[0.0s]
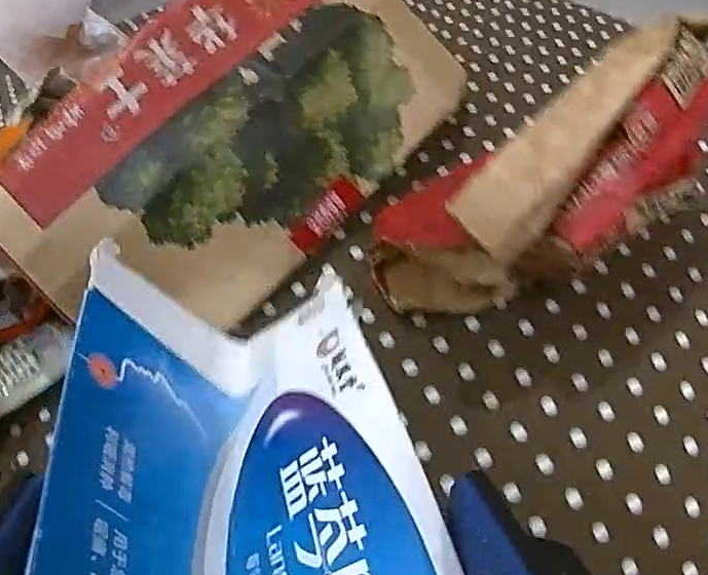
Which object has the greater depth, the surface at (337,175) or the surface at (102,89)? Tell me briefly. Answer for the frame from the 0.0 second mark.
The surface at (337,175) is farther.

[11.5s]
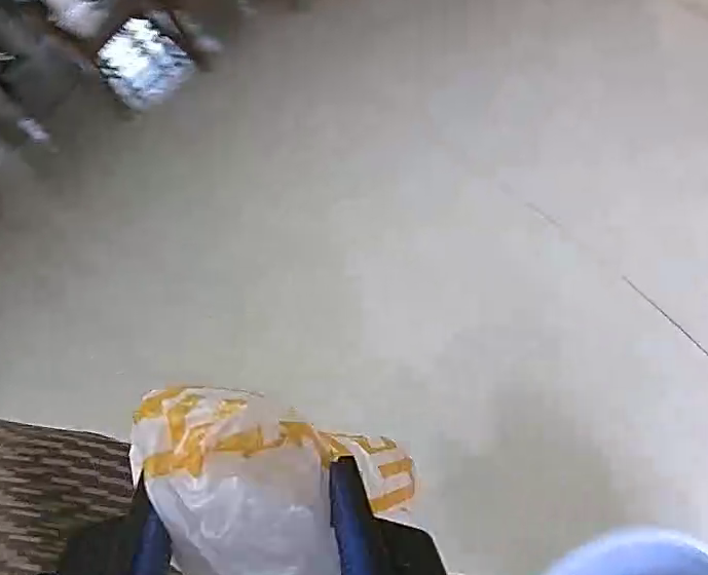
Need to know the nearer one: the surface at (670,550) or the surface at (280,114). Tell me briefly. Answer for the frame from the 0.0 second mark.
The surface at (670,550) sits closer.

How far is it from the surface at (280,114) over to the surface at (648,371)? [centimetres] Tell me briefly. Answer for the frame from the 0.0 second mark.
Best guess: 17.1 centimeters.

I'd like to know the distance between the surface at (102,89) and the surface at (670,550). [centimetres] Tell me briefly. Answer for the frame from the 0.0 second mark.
approx 25.4 centimeters

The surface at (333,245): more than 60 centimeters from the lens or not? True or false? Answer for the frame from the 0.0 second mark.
False

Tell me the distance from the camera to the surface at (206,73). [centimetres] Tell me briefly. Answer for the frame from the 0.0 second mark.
23.9 centimeters.

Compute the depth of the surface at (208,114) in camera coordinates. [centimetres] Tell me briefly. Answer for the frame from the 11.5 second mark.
Its depth is about 292.3 centimeters.

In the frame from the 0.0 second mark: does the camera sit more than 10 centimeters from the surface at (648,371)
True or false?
True

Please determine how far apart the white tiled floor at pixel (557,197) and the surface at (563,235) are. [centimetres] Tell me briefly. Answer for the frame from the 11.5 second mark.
approx 12.6 centimeters

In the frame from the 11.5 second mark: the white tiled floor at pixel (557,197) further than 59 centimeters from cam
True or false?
True

